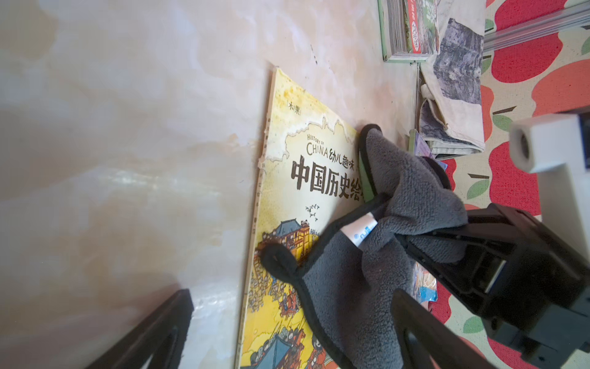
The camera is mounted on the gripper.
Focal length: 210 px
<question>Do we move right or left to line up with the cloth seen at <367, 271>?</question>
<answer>right</answer>
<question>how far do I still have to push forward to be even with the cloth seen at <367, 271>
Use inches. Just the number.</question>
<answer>2.3</answer>
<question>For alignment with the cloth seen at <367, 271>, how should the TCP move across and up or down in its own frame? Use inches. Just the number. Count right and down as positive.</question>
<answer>(2.5, 2.0)</answer>
